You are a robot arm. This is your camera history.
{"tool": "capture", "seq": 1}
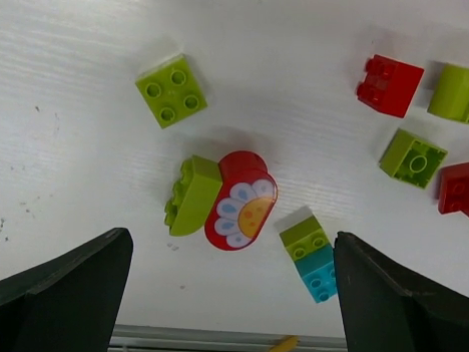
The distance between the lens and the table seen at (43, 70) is 0.24 metres.
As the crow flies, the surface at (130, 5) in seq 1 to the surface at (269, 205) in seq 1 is 0.15 metres.
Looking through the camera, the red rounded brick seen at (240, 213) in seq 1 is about 0.26 metres away.
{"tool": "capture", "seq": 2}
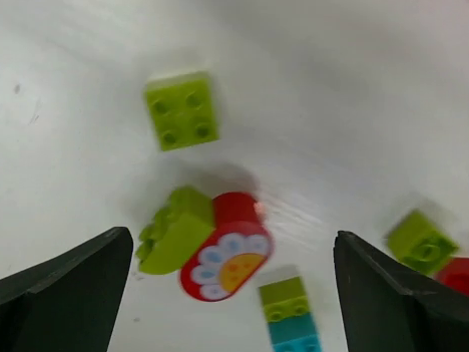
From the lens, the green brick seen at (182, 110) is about 0.19 metres away.
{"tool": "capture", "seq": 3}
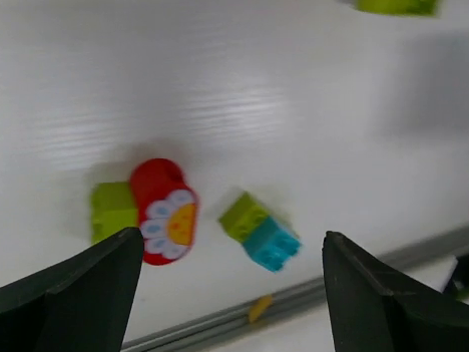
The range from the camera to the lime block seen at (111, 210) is 0.22 metres.
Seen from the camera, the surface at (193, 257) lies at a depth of 0.31 metres.
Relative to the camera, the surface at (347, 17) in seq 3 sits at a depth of 0.26 metres.
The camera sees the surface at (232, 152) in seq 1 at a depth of 0.27 metres.
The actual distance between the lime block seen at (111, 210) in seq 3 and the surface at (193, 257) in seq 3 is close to 0.10 metres.
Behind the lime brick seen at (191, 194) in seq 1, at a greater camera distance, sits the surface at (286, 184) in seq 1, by 0.04 metres.
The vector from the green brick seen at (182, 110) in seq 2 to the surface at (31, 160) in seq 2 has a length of 0.09 metres.
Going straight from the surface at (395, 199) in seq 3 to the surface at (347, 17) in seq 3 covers 0.19 metres.
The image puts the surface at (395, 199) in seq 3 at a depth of 0.38 metres.
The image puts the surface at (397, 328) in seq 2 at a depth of 0.08 metres.
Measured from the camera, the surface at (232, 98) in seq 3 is 0.25 metres away.
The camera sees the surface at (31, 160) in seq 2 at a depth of 0.22 metres.
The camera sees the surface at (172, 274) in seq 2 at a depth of 0.26 metres.
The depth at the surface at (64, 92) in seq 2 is 0.20 metres.
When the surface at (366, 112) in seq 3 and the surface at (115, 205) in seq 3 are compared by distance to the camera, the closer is the surface at (115, 205) in seq 3.
